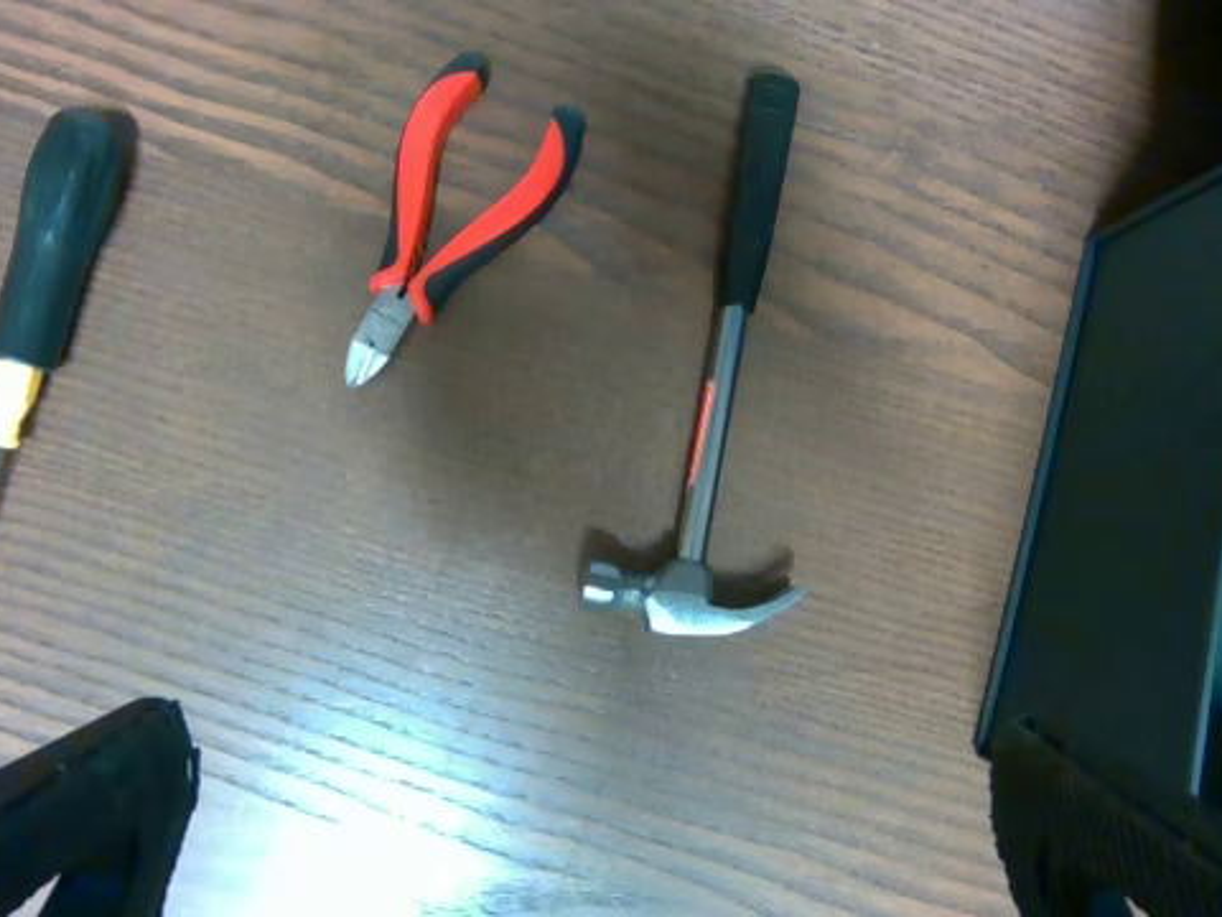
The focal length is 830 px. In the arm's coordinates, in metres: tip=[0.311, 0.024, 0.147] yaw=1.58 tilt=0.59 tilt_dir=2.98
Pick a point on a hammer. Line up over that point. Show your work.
Hammer: pixel (668, 594)
Spot straight below the gripper: (529, 634)
Offset right in the image ≈ 0.040 m
Offset up in the image ≈ 0.014 m
Image right, in the arm's axes = (cos(yaw), sin(yaw)) = (cos(1.58), sin(1.58)) = (-0.009, 1.000)
Image up, in the arm's axes = (-sin(yaw), cos(yaw)) = (-1.000, -0.009)
Move = offset right × image right + offset up × image up = 0.040 × (-0.009, 1.000) + 0.014 × (-1.000, -0.009) = (-0.014, 0.040) m
New position = tip + move = (0.311, 0.024) + (-0.014, 0.040) = (0.297, 0.064) m
Length of the move = √((-0.014)² + 0.040²) = 0.042 m
Lined up before the move (within 0.02 m)? 0.042 ≥ 0.02, so no
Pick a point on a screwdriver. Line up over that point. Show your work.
Screwdriver: pixel (77, 169)
Spot straight below the gripper: (529, 634)
Offset right in the image ≈ -0.134 m
Offset up in the image ≈ 0.131 m
Image right, in the arm's axes = (cos(yaw), sin(yaw)) = (cos(1.58), sin(1.58)) = (-0.009, 1.000)
Image up, in the arm's axes = (-sin(yaw), cos(yaw)) = (-1.000, -0.009)
Move = offset right × image right + offset up × image up = -0.134 × (-0.009, 1.000) + 0.131 × (-1.000, -0.009) = (-0.130, -0.135) m
New position = tip + move = (0.311, 0.024) + (-0.130, -0.135) = (0.181, -0.111) m
Length of the move = √((-0.130)² + (-0.135)²) = 0.187 m
Lined up before the move (within 0.02 m)? 0.187 ≥ 0.02, so no
